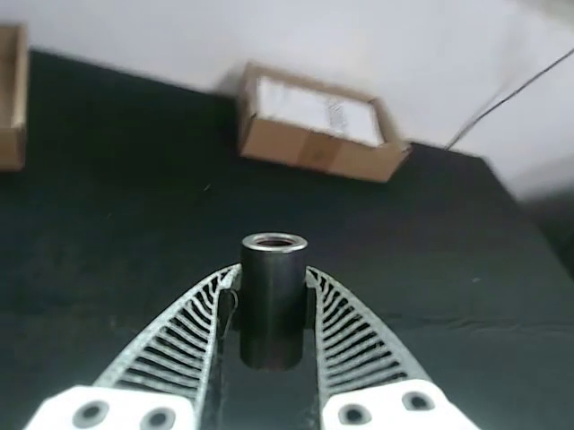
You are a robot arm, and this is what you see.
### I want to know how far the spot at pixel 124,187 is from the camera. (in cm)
35.4 cm.

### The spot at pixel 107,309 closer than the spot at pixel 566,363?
Yes.

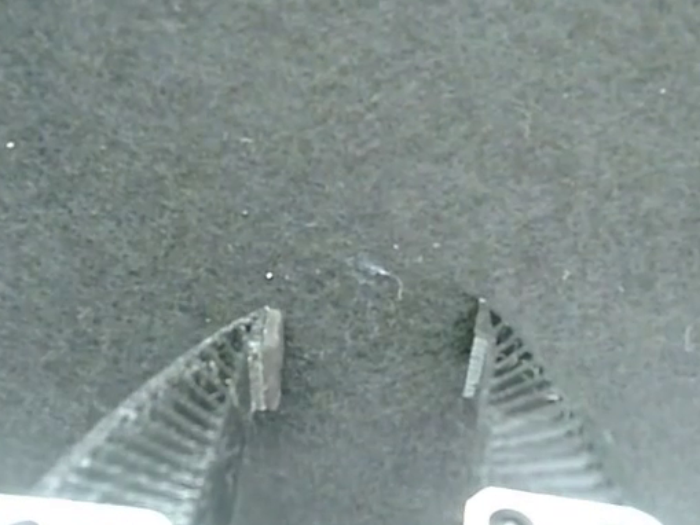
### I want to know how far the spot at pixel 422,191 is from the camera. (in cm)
13.8 cm.

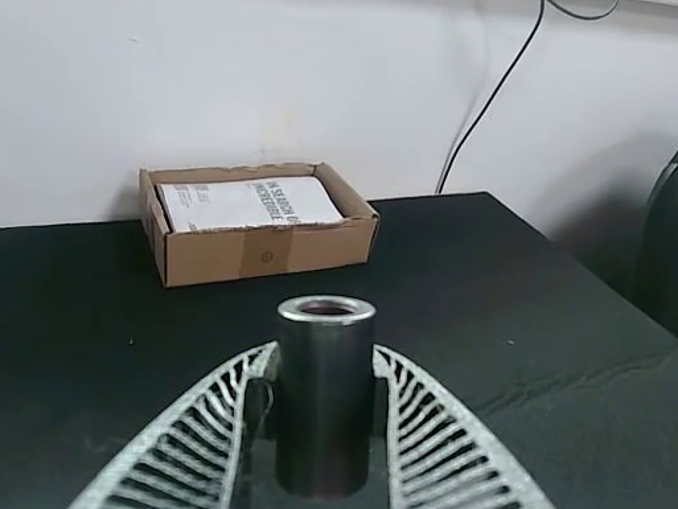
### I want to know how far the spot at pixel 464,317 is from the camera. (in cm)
52.4 cm.

